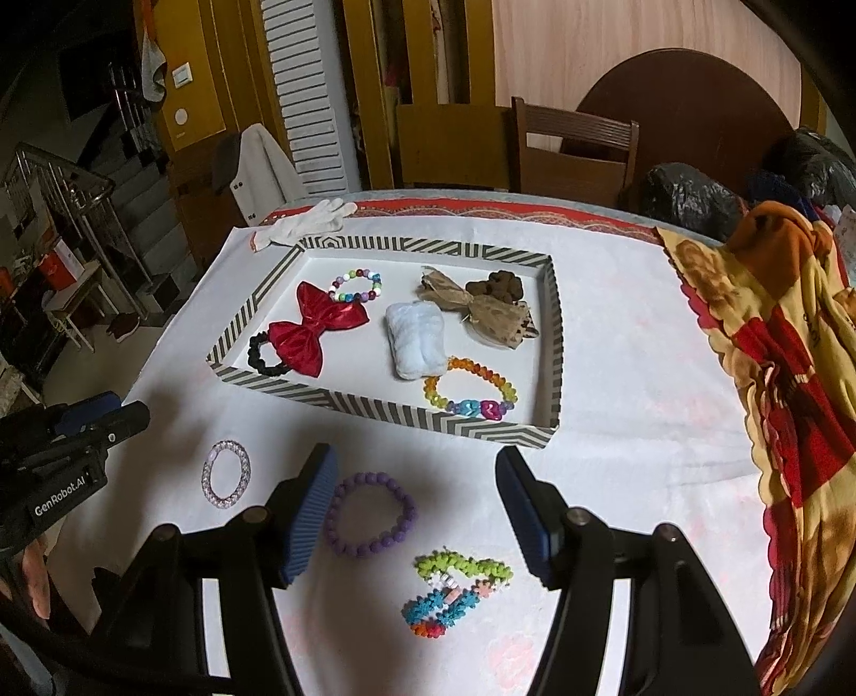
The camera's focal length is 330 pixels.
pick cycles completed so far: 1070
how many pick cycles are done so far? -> 1070 pick cycles have been completed so far.
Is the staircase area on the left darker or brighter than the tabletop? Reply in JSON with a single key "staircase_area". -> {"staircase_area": "darker"}
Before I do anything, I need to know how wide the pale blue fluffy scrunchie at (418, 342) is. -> 4.8 cm
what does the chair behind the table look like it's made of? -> Wood, by the look of it
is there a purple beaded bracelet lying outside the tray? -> Yes, between the gripper jaws
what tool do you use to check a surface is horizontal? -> A spirit level
